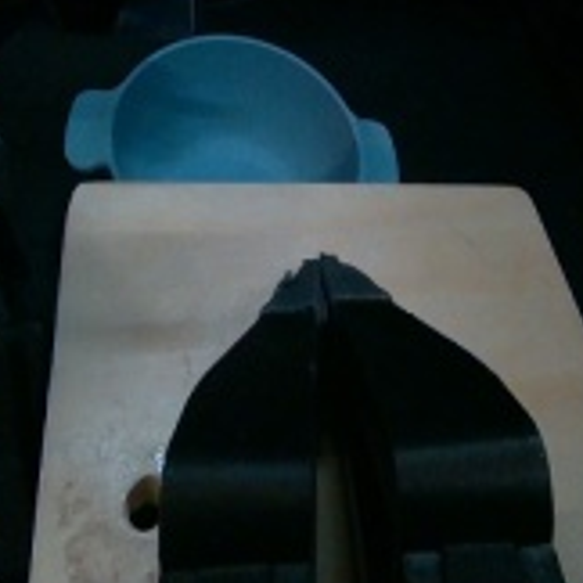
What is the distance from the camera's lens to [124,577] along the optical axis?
126 mm

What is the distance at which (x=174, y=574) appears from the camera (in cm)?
7.4

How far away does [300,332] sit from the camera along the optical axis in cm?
10.5

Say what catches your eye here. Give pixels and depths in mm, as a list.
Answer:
- wooden box [142, 397]: 147 mm

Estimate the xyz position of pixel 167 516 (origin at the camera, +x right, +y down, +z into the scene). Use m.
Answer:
(-0.016, 0.021, 0.074)

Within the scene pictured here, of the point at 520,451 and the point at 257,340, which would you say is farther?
the point at 257,340

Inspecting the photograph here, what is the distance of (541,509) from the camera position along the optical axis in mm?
73

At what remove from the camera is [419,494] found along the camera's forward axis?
0.242 feet

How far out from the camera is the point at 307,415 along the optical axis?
8.4 centimetres

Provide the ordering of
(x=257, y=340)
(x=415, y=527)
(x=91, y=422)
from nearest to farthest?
(x=415, y=527)
(x=257, y=340)
(x=91, y=422)

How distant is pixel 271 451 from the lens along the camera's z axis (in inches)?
3.02

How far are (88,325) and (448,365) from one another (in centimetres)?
10.2

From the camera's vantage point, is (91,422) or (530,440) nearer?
(530,440)

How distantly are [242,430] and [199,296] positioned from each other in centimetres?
8.8

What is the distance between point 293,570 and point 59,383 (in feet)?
0.303

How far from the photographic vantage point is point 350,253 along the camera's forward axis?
184 millimetres

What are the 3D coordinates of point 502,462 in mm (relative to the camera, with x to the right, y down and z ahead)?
(27, 16, 74)

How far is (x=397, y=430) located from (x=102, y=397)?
0.091m
